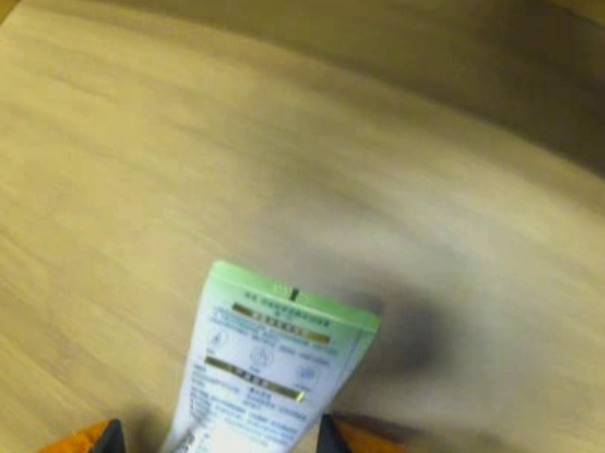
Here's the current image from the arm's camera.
Q1. What's the range from the camera to the spot at pixel x=388, y=192? Roughly is fine. Write numbers in words.
A1. Sixteen centimetres.

Q2. Work out how far the spot at pixel x=82, y=48 is from the camera's viewpoint. Roughly is fine. Write numbers in words.
A2. Nineteen centimetres.

Q3. Say how far the spot at pixel x=388, y=192 is from the spot at pixel x=584, y=245. Roughly is fine. Write numbers in words.
A3. Seven centimetres.

